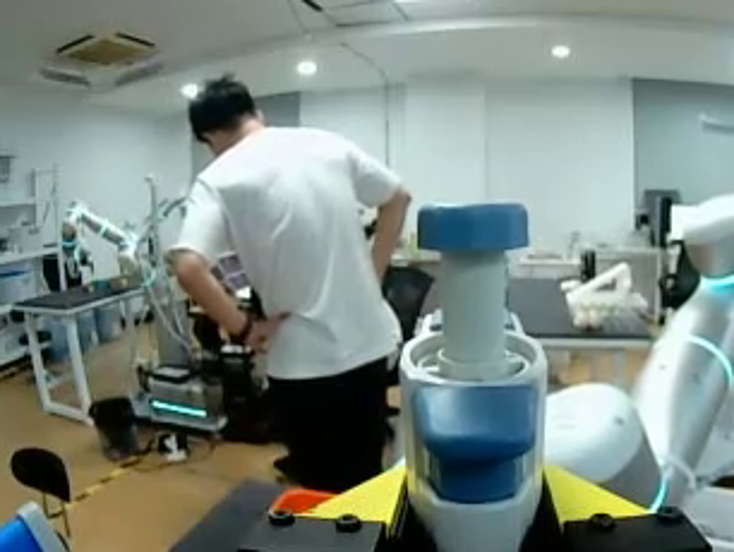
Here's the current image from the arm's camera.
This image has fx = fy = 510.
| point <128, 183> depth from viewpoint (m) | 5.46 |
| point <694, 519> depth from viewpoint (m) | 1.35 |
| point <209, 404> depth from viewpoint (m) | 2.62 |
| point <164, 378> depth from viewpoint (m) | 2.69 |
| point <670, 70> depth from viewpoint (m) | 4.07 |
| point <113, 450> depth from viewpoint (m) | 2.41 |
